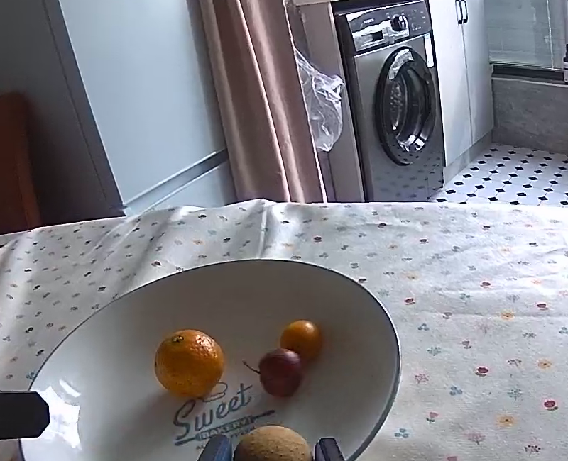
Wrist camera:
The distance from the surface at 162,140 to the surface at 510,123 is 210 cm.
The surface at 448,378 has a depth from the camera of 28 cm.
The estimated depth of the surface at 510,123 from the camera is 260 cm.
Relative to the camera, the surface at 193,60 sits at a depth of 119 cm.
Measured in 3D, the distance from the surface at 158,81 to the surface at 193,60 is 12 cm.
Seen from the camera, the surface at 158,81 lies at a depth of 113 cm.
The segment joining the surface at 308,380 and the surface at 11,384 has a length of 23 cm.
